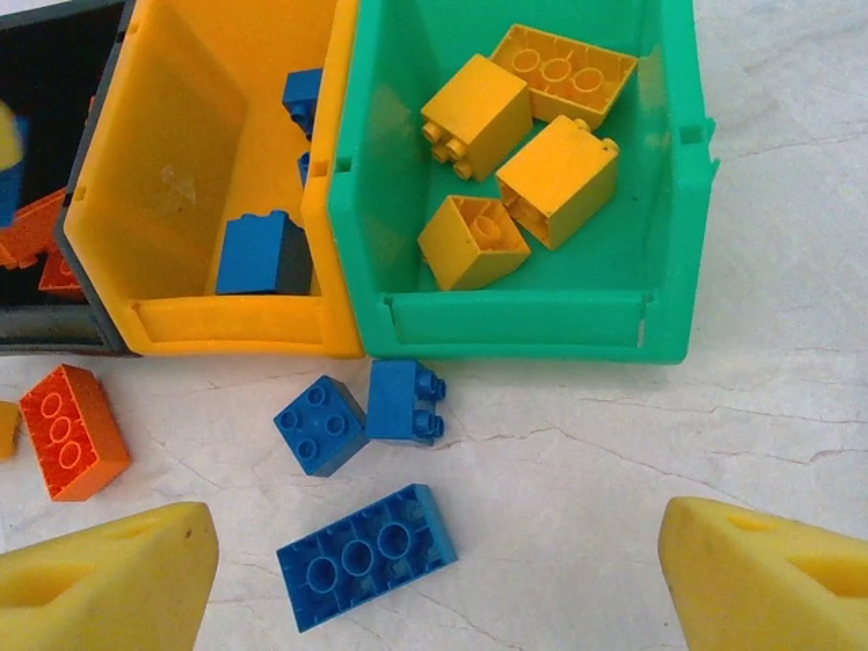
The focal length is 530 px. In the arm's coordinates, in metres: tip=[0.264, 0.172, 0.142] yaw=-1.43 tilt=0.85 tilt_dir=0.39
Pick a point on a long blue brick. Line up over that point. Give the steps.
Long blue brick: at (366, 554)
Going straight down, the gripper lands at: (525, 526)
Gap right in the image ≈ -0.062 m
Gap up in the image ≈ -0.009 m
Image right, in the arm's axes = (cos(yaw), sin(yaw)) = (cos(-1.43), sin(-1.43)) = (0.140, -0.990)
Image up, in the arm's axes = (-sin(yaw), cos(yaw)) = (0.990, 0.140)
Move = gap right × image right + gap up × image up = -0.062 × (0.140, -0.990) + (-0.009) × (0.990, 0.140) = (-0.018, 0.060) m
Goal = tip + move = (0.264, 0.172) + (-0.018, 0.060) = (0.246, 0.232) m
Distance to move = √((-0.018)² + 0.060²) = 0.063 m
Already lined up (within 0.02 m)? 0.063 ≥ 0.02, so no
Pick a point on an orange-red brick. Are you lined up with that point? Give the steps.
Orange-red brick: at (75, 431)
Going straight down, the gripper lands at: (525, 526)
Gap right in the image ≈ -0.218 m
Gap up in the image ≈ 0.047 m
Image right, in the arm's axes = (cos(yaw), sin(yaw)) = (cos(-1.43), sin(-1.43)) = (0.140, -0.990)
Image up, in the arm's axes = (-sin(yaw), cos(yaw)) = (0.990, 0.140)
Move = gap right × image right + gap up × image up = -0.218 × (0.140, -0.990) + 0.047 × (0.990, 0.140) = (0.016, 0.222) m
Goal = tip + move = (0.264, 0.172) + (0.016, 0.222) = (0.280, 0.394) m
Distance to move = √(0.016² + 0.222²) = 0.223 m
Lined up (within 0.02 m)? 0.223 ≥ 0.02, so no
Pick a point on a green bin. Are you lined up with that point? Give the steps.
Green bin: at (516, 326)
Going straight down, the gripper lands at: (525, 526)
Gap right in the image ≈ 0.006 m
Gap up in the image ≈ 0.070 m
Image right, in the arm's axes = (cos(yaw), sin(yaw)) = (cos(-1.43), sin(-1.43)) = (0.140, -0.990)
Image up, in the arm's axes = (-sin(yaw), cos(yaw)) = (0.990, 0.140)
Move = gap right × image right + gap up × image up = 0.006 × (0.140, -0.990) + 0.070 × (0.990, 0.140) = (0.070, 0.004) m
Goal = tip + move = (0.264, 0.172) + (0.070, 0.004) = (0.334, 0.176) m
Distance to move = √(0.070² + 0.004²) = 0.070 m
Lined up (within 0.02 m)? 0.070 ≥ 0.02, so no
